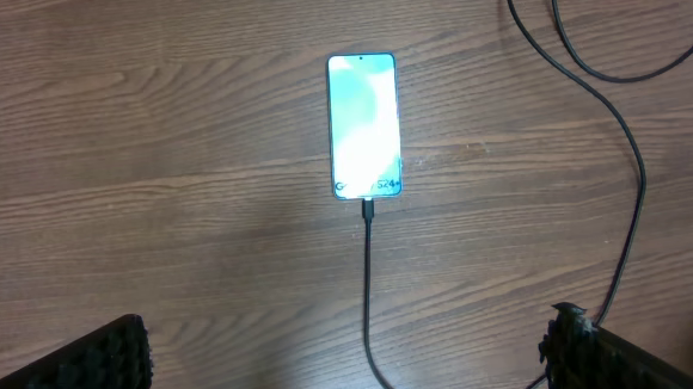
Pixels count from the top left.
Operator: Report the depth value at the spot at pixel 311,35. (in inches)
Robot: Roughly 17.0 in from the viewpoint.
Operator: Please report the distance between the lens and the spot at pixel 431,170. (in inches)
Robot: I'd say 17.3 in.
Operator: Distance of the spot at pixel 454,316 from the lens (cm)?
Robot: It's about 44.0 cm away.
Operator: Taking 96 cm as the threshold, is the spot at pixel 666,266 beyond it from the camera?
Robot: No.
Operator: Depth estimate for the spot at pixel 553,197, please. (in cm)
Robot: Roughly 44.7 cm.
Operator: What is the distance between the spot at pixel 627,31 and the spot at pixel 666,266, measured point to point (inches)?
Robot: I get 10.8 in.
